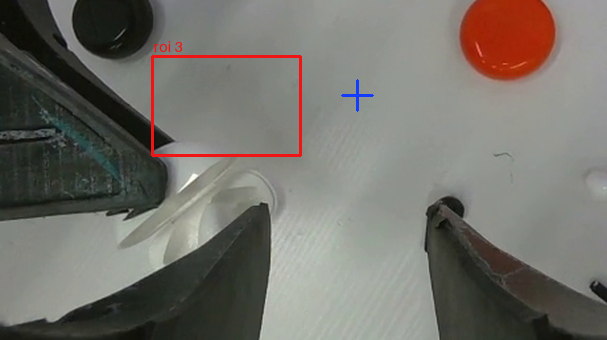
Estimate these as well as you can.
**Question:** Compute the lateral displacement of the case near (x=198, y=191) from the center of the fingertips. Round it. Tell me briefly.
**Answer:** Around 2 inches left.

